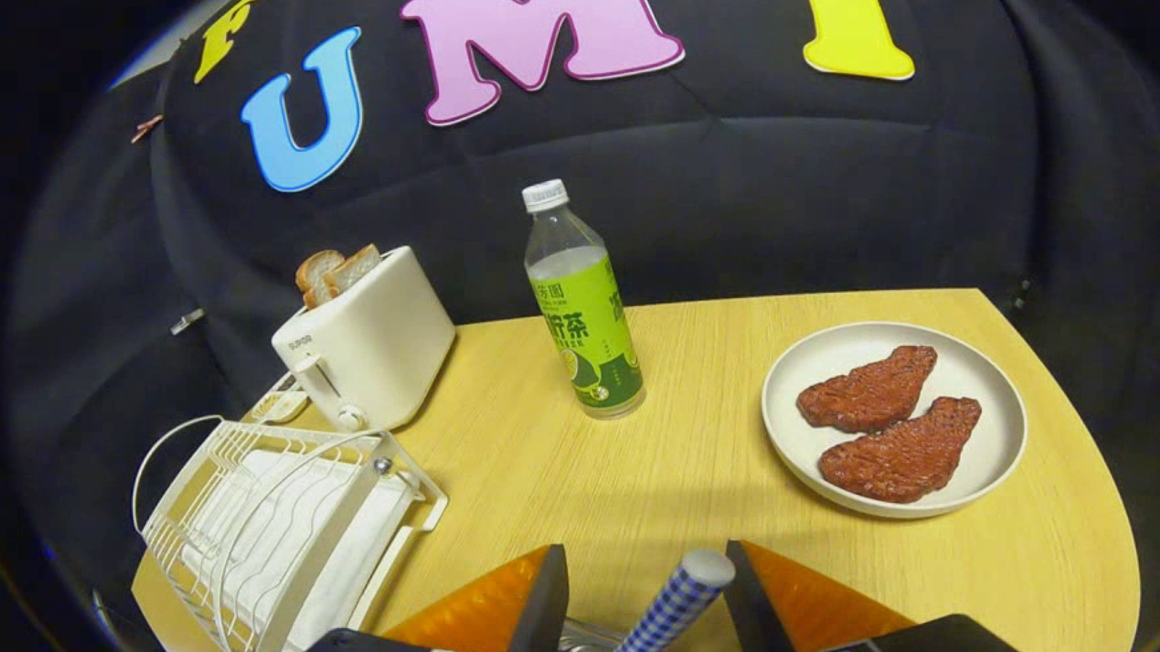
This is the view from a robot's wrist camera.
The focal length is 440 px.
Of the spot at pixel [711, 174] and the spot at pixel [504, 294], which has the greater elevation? spot at pixel [711, 174]
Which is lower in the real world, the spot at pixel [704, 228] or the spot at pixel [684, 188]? spot at pixel [704, 228]
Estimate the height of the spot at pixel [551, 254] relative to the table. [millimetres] 161
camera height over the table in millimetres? 246
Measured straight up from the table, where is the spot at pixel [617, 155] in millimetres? 202
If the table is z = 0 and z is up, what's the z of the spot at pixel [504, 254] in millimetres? 89
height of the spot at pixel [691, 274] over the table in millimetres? 0
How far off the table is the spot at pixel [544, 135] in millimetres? 259
